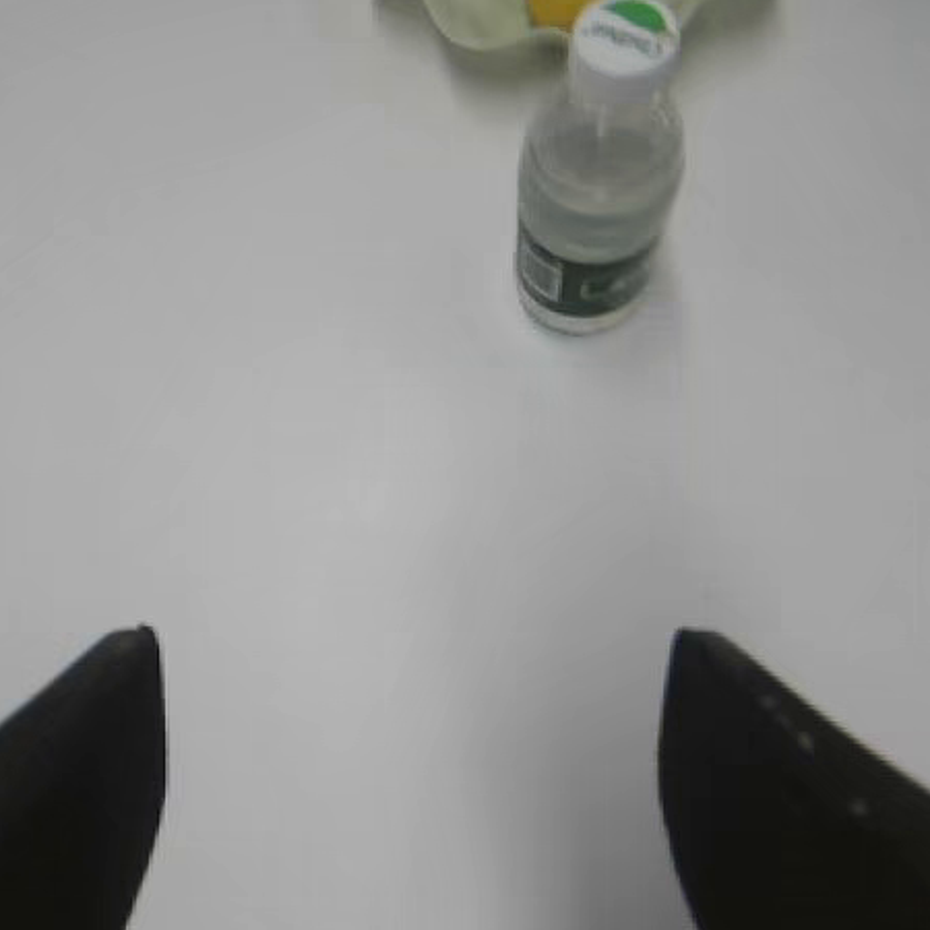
1. Looking down the gripper's axis, how far ahead of the tips is the bottle? No need to be exact.
about 10 in
2. Compute the x-y correction (tool frame, no approach) needed to point the gripper at the bottle. No need to be exact.
3 in to the right, 2 in up
